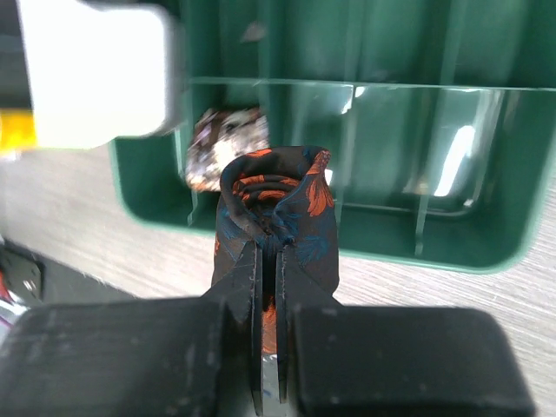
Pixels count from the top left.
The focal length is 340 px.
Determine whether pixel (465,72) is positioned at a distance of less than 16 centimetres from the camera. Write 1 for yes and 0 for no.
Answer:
0
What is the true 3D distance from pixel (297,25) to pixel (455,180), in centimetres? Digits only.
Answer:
18.6
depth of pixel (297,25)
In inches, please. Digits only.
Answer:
11.0
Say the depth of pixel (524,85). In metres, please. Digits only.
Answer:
0.236
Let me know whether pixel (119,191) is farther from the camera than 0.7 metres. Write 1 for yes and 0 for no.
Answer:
0
